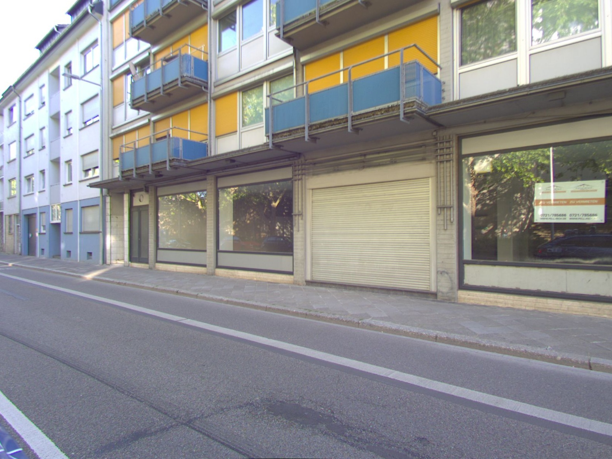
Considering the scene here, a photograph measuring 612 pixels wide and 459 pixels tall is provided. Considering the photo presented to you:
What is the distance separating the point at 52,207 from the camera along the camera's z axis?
23.5 m

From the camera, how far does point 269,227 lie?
20812mm

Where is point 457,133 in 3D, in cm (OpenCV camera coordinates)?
(309, -191, 796)

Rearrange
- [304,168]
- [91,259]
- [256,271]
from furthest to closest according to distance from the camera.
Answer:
[91,259]
[256,271]
[304,168]

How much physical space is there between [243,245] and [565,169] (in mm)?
13467

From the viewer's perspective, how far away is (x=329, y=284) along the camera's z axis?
9952 millimetres

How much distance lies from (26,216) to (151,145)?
1872 cm

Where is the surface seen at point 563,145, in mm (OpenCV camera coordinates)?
(4628, -1462, 7116)

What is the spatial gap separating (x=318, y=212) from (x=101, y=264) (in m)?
13.1

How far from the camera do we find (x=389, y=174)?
8.96 meters

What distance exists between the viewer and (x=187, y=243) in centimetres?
1665

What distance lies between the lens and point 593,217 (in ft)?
22.0

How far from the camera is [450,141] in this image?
8031 millimetres

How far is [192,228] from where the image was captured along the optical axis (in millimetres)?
16865

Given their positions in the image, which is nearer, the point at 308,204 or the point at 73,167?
the point at 308,204

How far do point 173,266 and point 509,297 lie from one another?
11474 millimetres

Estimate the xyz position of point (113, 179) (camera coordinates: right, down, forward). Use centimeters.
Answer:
(-817, -206, 1575)

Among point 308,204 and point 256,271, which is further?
point 256,271

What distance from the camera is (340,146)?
972 centimetres

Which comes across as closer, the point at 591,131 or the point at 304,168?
the point at 591,131

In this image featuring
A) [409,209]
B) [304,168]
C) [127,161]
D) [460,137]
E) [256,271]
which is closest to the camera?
[460,137]

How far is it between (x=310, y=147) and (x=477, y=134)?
3871mm

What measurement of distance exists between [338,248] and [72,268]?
46.2 ft
